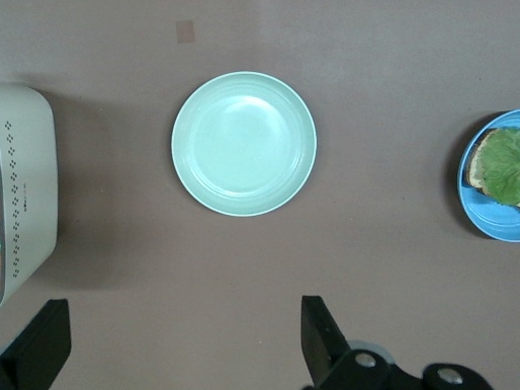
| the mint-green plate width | 198 mm |
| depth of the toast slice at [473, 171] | 562 mm |
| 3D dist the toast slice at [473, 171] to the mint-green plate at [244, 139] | 337 mm |
